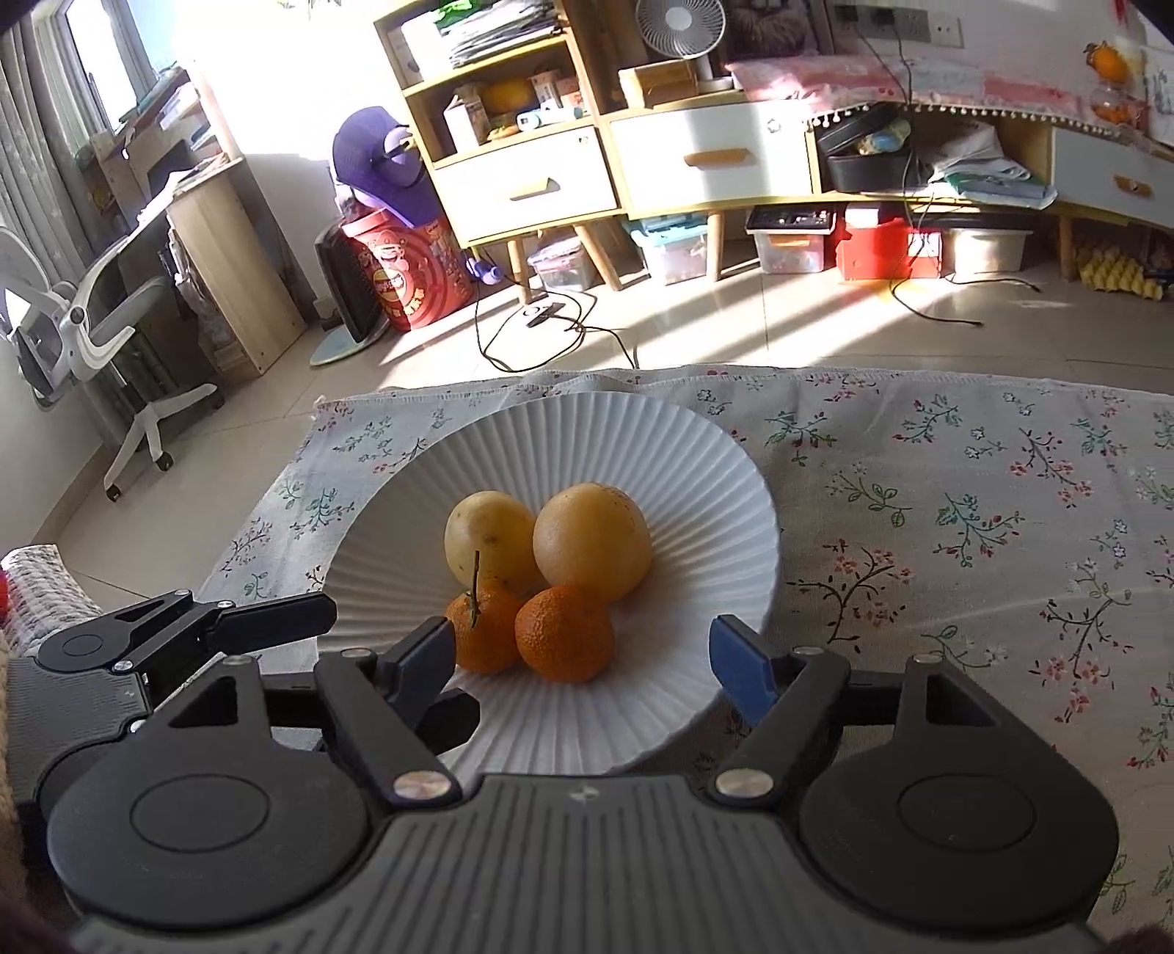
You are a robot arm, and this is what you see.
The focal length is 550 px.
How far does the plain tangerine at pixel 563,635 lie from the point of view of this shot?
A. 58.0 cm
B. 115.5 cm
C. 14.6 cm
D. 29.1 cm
C
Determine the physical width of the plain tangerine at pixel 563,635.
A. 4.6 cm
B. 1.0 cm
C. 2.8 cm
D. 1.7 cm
C
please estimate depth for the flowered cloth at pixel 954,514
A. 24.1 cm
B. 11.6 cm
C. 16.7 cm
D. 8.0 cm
C
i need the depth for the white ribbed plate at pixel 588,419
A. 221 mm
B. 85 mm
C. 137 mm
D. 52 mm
A
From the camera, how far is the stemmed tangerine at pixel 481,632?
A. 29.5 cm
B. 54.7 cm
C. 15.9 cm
C
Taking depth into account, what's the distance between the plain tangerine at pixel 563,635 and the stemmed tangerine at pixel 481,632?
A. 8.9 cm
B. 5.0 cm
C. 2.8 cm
C
